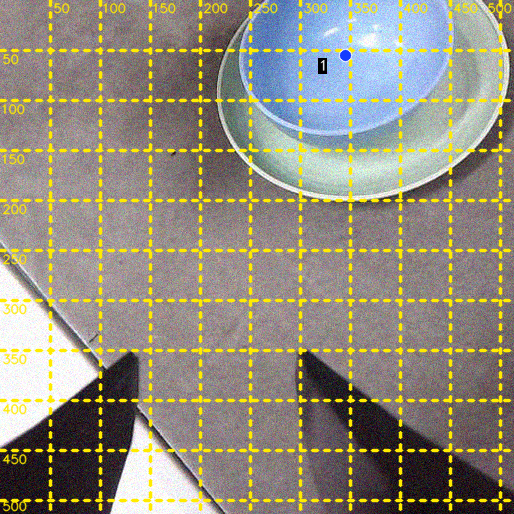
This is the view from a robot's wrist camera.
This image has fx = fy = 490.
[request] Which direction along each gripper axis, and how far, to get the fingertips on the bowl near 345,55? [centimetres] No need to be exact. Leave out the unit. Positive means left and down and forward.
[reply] [-10, -7, 30]
